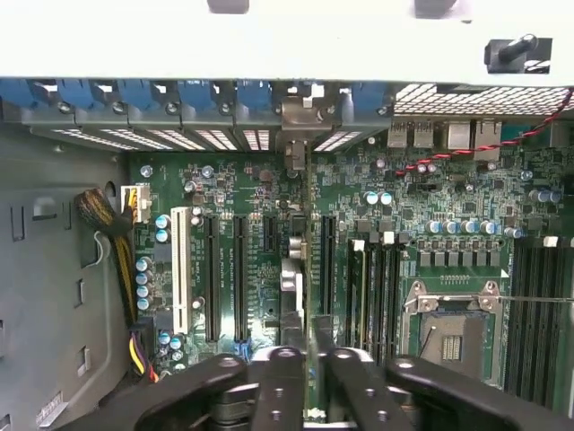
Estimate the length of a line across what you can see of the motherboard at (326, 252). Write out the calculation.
Real span ≈ 31.8 cm
Edge pixels: (134, 238), (567, 270)
Apparent span = √((567 − 134)² + (270 − 238)²) = 434 px
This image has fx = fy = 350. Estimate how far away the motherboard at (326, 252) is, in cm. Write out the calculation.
Depth = focal length × real span / apparent span = 350 × 31.8 / 434 = 25.6 cm
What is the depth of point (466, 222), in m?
0.249
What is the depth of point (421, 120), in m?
0.225
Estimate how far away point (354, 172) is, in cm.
24.9
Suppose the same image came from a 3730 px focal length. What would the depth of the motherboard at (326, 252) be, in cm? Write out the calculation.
Depth = focal length × real span / apparent span = 3730 × 31.8 / 434 = 273.3 cm
